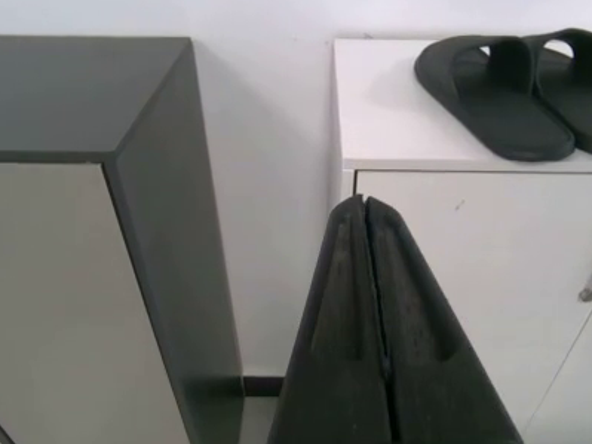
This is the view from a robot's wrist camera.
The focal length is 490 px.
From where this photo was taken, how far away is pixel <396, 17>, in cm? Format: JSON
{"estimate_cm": 52.0}
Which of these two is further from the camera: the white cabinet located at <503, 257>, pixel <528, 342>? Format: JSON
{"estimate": "pixel <528, 342>"}
